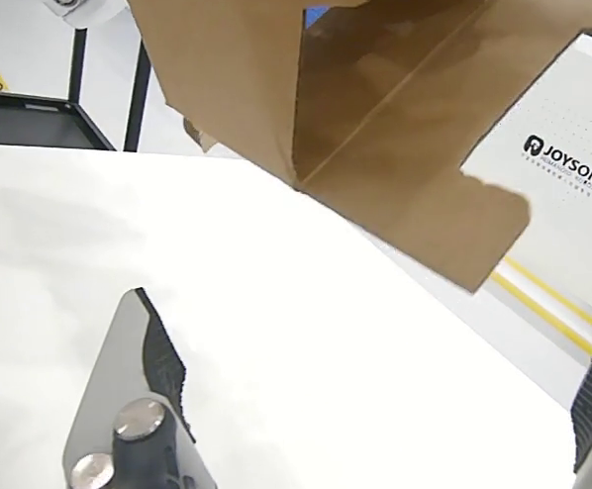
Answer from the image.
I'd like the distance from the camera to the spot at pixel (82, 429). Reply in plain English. The camera is 9.4 cm from the spot at pixel (82, 429).
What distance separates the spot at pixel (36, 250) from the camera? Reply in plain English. It's 44.9 cm away.
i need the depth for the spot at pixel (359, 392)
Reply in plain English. 41.1 cm from the camera.
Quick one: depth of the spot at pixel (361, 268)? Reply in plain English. It's 58.5 cm away.
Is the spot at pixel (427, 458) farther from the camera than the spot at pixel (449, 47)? Yes.
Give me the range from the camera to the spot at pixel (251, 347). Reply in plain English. Roughly 42.4 cm.
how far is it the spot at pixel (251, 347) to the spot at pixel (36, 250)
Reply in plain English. It's about 19.3 cm.
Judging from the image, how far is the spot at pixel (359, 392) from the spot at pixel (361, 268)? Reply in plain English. Looks like 19.9 cm.
